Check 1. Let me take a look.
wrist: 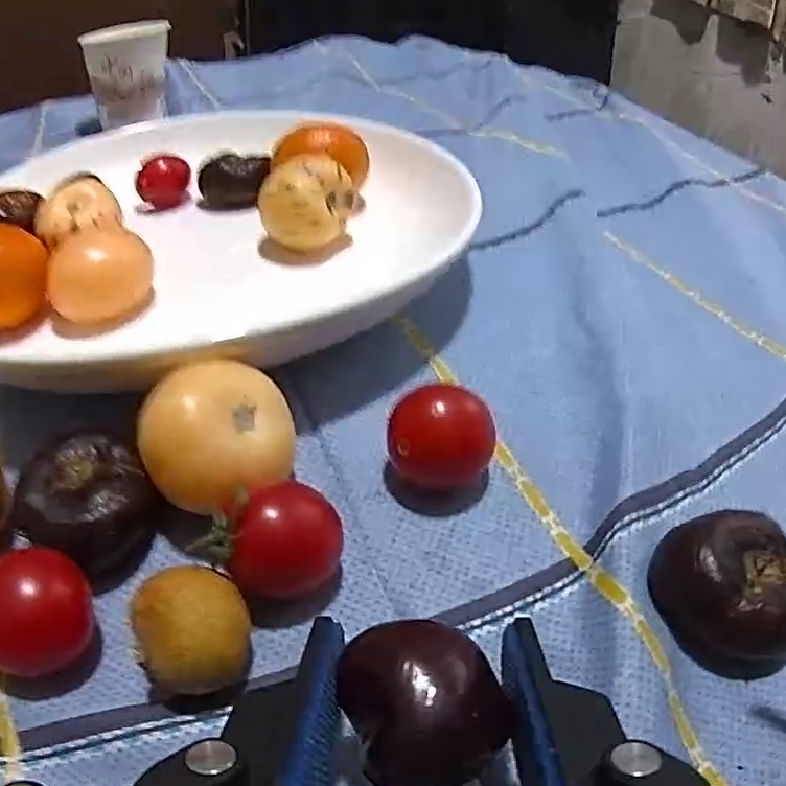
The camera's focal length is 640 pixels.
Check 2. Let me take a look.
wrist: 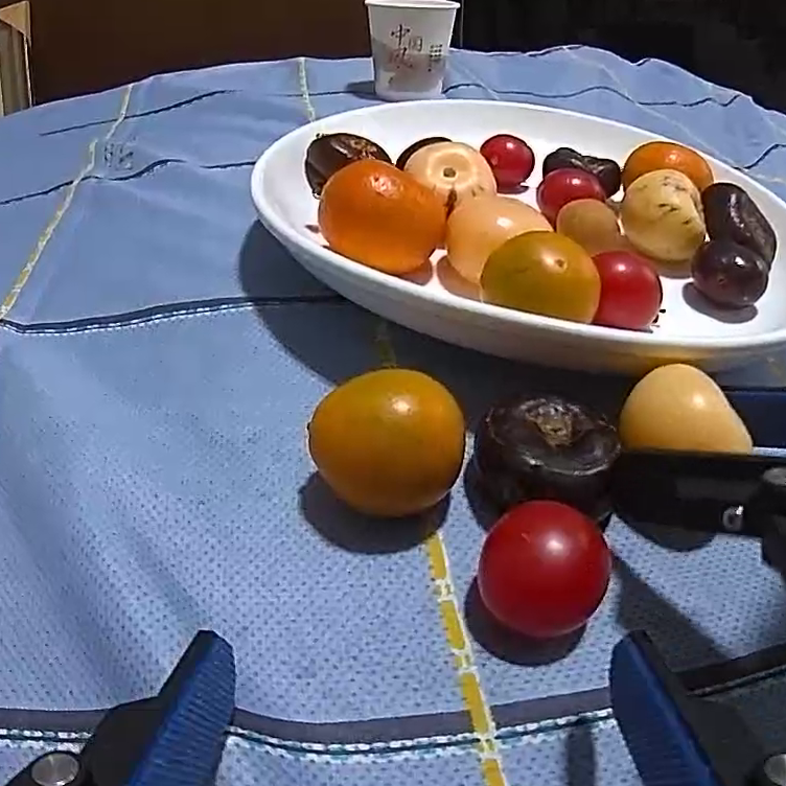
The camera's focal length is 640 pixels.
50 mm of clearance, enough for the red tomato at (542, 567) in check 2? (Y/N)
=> Y
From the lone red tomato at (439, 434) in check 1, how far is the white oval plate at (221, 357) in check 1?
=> 63 mm
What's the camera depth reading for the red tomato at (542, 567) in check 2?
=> 135 mm
